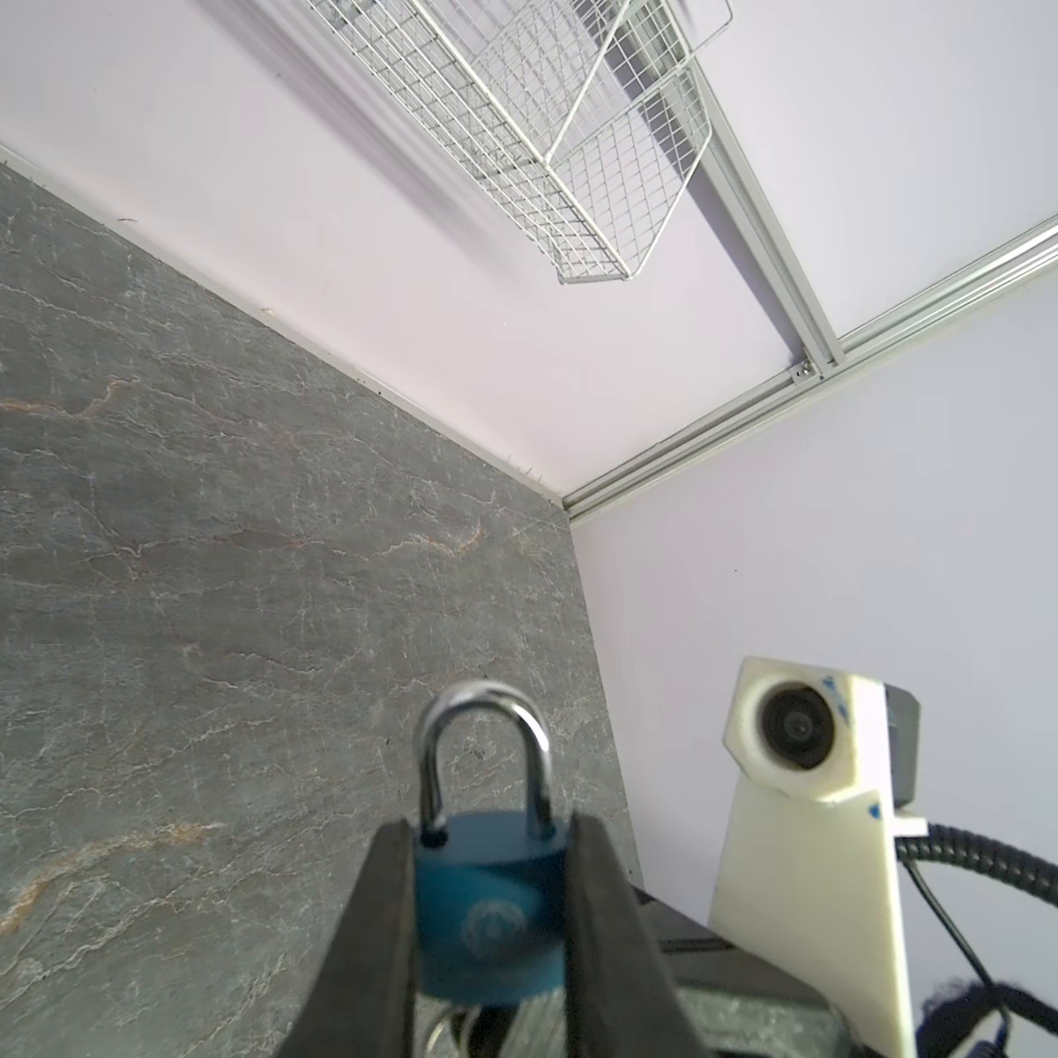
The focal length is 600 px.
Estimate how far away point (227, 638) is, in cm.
40.8
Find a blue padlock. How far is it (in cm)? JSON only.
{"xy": [486, 857], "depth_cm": 8.1}
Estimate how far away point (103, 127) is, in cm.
44.7
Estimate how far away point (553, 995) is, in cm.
6.2
